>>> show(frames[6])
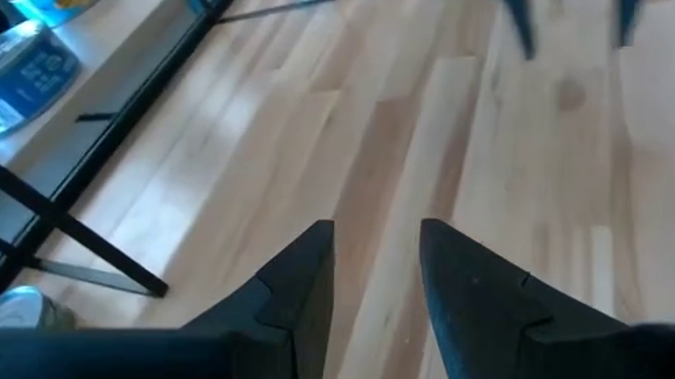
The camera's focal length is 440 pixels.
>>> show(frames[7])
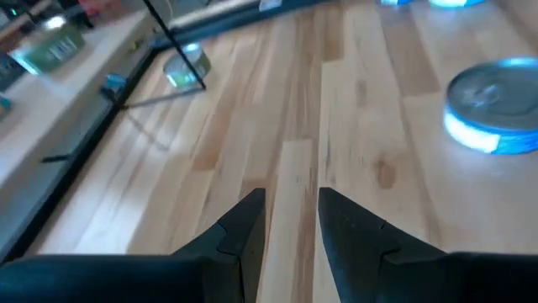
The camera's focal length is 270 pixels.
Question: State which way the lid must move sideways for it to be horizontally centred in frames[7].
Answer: Left

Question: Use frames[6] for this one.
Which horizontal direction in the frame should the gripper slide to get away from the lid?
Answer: Right

